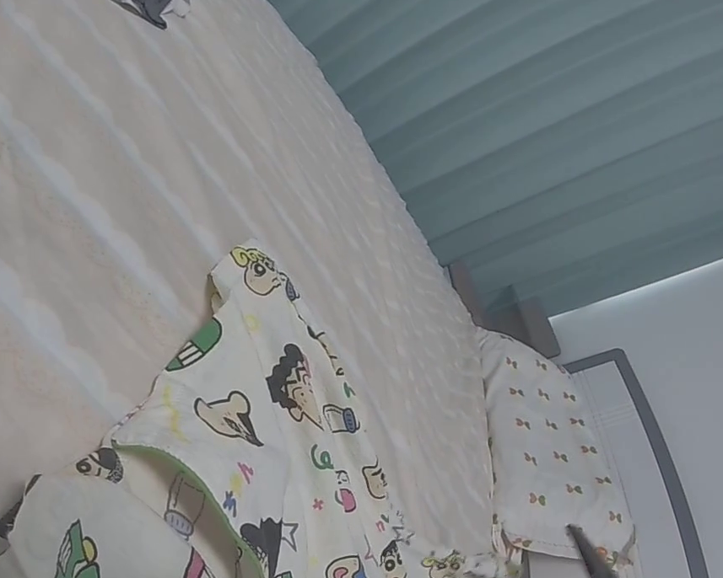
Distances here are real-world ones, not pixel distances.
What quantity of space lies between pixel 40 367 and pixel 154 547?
9.1 cm

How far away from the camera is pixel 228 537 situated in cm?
19.4

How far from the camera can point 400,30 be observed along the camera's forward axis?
4.232ft

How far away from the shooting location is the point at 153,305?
0.729 ft

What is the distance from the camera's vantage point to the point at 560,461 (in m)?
1.020

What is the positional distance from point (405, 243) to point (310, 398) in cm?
71.2

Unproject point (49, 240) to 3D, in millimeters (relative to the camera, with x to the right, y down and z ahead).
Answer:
(-145, -31, 177)

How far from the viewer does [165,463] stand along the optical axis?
0.176 m

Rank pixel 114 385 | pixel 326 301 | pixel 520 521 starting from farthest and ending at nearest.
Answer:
pixel 520 521
pixel 326 301
pixel 114 385

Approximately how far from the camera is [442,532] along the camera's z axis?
1.682 ft

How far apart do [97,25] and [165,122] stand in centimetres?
11.2

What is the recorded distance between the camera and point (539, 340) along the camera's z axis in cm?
157.3

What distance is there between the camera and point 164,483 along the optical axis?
6.75 inches

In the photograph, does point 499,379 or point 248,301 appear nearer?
point 248,301

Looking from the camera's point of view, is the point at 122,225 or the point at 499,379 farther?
the point at 499,379

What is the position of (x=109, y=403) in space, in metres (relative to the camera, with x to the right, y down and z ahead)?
(-0.111, 0.048, 0.167)

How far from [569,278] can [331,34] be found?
119.5 centimetres

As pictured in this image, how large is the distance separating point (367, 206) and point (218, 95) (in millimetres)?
396

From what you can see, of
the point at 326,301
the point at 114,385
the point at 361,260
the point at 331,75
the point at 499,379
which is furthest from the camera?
the point at 331,75

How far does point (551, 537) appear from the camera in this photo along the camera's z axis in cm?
86.6

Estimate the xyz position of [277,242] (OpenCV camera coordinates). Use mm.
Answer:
(-75, -44, 403)

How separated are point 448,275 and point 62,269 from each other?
163.6cm
